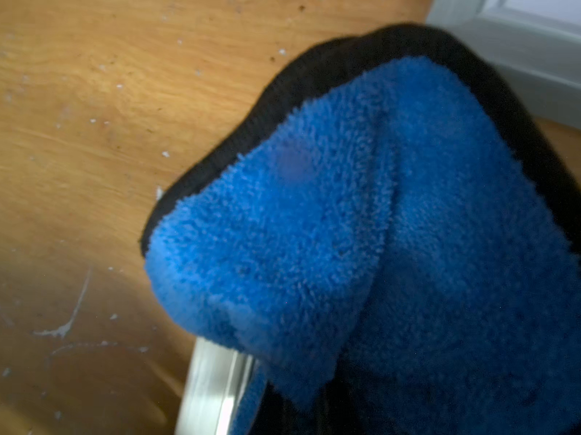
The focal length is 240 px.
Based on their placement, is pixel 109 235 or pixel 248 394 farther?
pixel 109 235

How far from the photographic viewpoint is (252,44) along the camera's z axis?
12.7 centimetres

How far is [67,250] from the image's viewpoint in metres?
0.143

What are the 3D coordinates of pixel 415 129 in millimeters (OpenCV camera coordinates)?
(42, -28, 82)

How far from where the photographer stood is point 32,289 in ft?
0.482

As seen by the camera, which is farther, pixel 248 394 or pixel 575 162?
pixel 575 162

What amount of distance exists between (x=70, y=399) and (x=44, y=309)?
50mm

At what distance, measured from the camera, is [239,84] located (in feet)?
0.421

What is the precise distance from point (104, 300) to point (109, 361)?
0.031 meters

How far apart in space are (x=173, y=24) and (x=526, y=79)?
0.567 feet

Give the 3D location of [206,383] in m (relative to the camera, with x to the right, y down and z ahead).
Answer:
(-0.038, 0.070, 0.110)

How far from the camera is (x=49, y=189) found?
0.149 meters

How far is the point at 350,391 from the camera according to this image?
0.073 metres

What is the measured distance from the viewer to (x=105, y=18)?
0.148m

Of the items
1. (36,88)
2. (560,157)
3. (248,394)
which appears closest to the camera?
(248,394)

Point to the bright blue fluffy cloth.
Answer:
[357, 244]

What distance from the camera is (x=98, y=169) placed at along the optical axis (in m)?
0.143

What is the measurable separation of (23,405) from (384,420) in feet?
0.672
